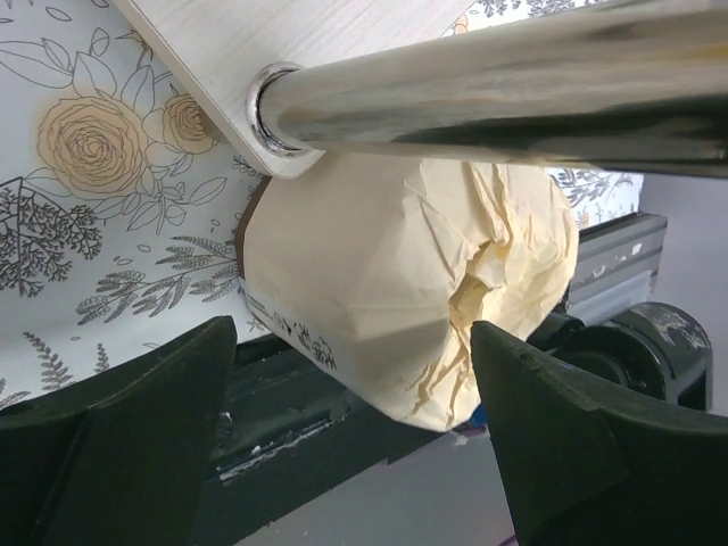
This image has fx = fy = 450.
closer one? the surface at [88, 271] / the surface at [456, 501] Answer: The surface at [88, 271].
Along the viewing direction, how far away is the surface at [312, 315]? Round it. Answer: 16 cm.
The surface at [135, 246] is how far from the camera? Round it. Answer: 20 cm.
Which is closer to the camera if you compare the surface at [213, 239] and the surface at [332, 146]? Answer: The surface at [332, 146].
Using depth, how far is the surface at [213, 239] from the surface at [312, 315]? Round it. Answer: 9 cm.
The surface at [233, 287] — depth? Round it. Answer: 23 cm.
